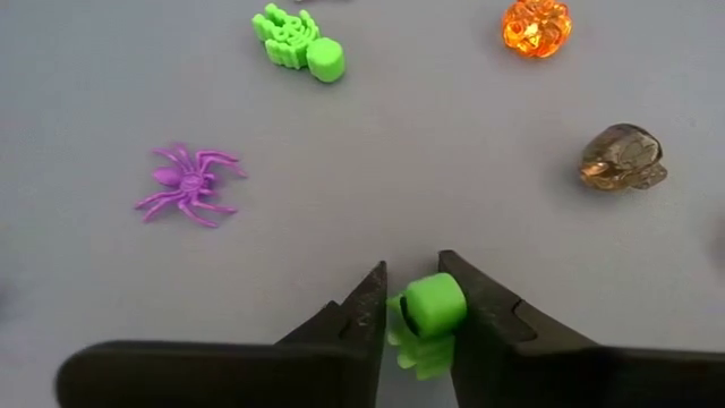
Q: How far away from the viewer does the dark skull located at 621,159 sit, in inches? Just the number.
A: 3.9
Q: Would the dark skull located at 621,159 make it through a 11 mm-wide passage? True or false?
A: false
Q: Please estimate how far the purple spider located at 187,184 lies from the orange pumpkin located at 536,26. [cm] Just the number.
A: 11.3
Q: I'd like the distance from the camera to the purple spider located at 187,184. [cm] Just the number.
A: 10.0
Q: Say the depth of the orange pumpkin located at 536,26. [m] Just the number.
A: 0.111
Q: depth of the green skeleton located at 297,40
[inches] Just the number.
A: 4.3
